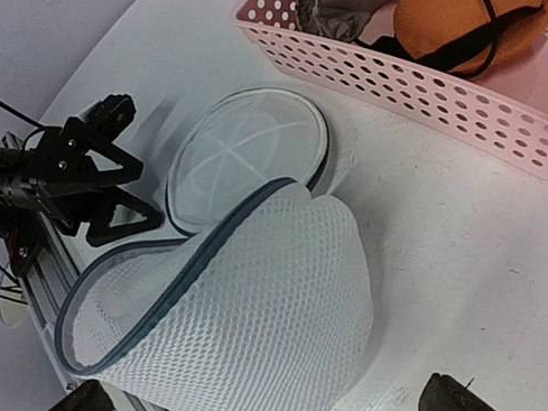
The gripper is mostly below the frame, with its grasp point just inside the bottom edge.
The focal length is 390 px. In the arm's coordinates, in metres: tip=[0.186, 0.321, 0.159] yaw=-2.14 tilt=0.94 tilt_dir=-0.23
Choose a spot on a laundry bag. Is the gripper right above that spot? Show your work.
Laundry bag: at (235, 328)
Spot straight below the gripper: (376, 378)
Error right in the picture ≈ -0.043 m
Error up in the picture ≈ 0.028 m
Picture right, in the arm's axes = (cos(yaw), sin(yaw)) = (cos(-2.14), sin(-2.14)) = (-0.539, -0.842)
Picture up, in the arm's axes = (-sin(yaw), cos(yaw)) = (0.842, -0.539)
Move = error right × picture right + error up × picture up = -0.043 × (-0.539, -0.842) + 0.028 × (0.842, -0.539) = (0.047, 0.021) m
New position = tip + move = (0.186, 0.321) + (0.047, 0.021) = (0.233, 0.342) m
Length of the move = √(0.047² + 0.021²) = 0.051 m
Lined up (within 0.02 m)? 0.051 ≥ 0.02, so no
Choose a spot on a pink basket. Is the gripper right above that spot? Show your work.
Pink basket: at (525, 112)
Spot straight below the gripper: (376, 378)
Error right in the picture ≈ 0.115 m
Error up in the picture ≈ 0.123 m
Picture right, in the arm's axes = (cos(yaw), sin(yaw)) = (cos(-2.14), sin(-2.14)) = (-0.539, -0.842)
Picture up, in the arm's axes = (-sin(yaw), cos(yaw)) = (0.842, -0.539)
Move = error right × picture right + error up × picture up = 0.115 × (-0.539, -0.842) + 0.123 × (0.842, -0.539) = (0.042, -0.163) m
New position = tip + move = (0.186, 0.321) + (0.042, -0.163) = (0.228, 0.158) m
Length of the move = √(0.042² + (-0.163)²) = 0.168 m
Lined up (within 0.02 m)? 0.168 ≥ 0.02, so no
